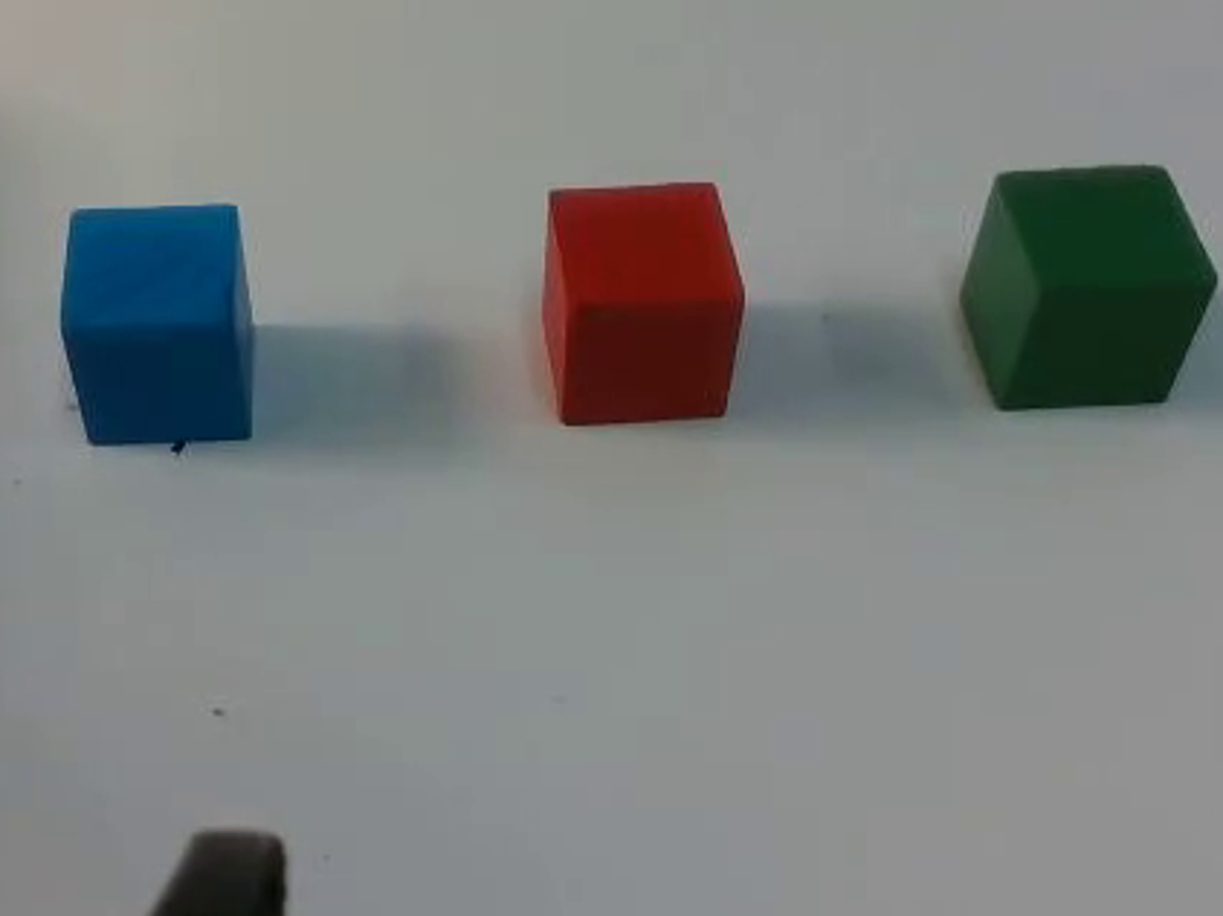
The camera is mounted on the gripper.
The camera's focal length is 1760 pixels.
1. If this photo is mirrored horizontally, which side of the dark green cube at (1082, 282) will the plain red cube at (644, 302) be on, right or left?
right
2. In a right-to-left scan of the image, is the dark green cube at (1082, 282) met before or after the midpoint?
before
